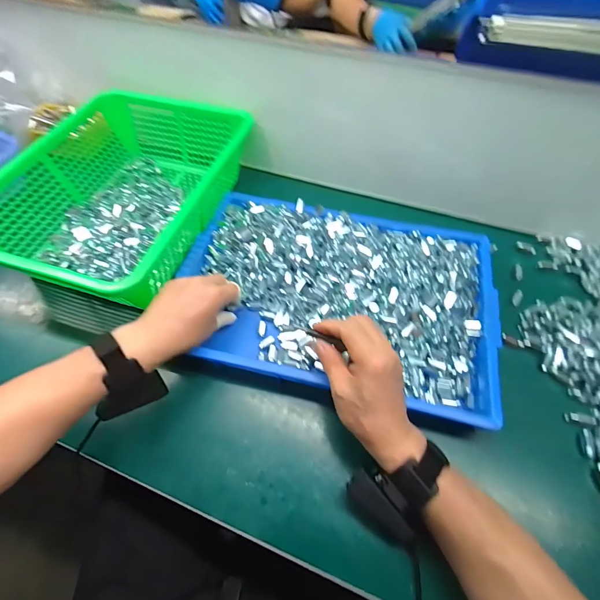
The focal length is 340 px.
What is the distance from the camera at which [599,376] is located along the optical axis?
42.9 cm

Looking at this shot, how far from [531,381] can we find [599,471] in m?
0.114

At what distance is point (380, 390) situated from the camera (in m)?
0.321

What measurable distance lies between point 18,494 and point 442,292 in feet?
4.048

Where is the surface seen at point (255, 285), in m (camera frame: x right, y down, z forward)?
(-0.066, -0.021, 0.494)

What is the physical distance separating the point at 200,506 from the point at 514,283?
0.526 metres

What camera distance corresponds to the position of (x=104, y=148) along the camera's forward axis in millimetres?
628

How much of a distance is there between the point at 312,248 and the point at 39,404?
36.5 centimetres

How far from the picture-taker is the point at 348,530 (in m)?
0.345

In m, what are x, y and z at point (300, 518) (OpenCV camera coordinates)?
(0.001, 0.230, 0.354)

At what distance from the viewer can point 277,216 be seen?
1.711 ft

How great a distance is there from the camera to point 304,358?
0.435m

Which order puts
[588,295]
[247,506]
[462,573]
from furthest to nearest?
1. [588,295]
2. [247,506]
3. [462,573]

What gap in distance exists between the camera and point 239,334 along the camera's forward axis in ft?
1.516

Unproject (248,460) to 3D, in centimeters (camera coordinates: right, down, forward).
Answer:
(-5.9, 18.3, 38.3)

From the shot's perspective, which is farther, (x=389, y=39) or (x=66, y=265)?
(x=389, y=39)

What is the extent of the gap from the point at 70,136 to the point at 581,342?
2.779 feet

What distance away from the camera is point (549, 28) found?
0.500 meters

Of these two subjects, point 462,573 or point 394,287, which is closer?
point 462,573

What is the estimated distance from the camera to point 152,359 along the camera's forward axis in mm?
354

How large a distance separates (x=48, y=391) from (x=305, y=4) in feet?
4.386

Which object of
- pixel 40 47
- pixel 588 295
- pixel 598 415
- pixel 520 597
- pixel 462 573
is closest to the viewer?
pixel 520 597

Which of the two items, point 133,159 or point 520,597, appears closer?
point 520,597
